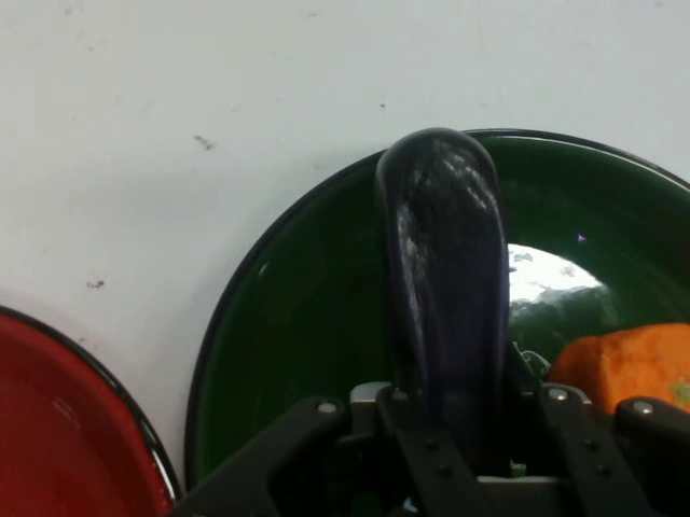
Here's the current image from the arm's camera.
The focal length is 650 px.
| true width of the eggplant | 2.8 cm |
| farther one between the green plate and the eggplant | the green plate |
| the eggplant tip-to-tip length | 7.9 cm |
